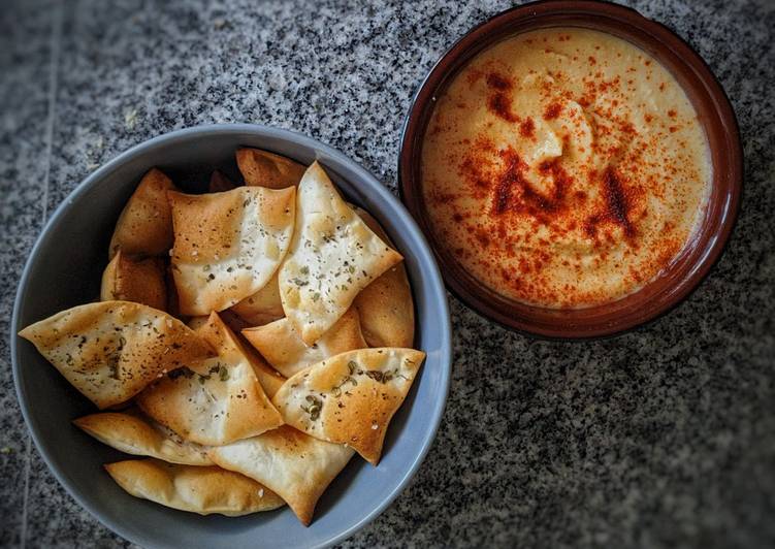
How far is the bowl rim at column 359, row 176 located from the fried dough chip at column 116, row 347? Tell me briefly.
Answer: Around 109 mm.
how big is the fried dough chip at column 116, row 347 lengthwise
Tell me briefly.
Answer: 71 mm, roughly.
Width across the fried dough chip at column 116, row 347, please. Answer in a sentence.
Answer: It's about 38 mm across.
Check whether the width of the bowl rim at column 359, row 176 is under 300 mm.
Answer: yep
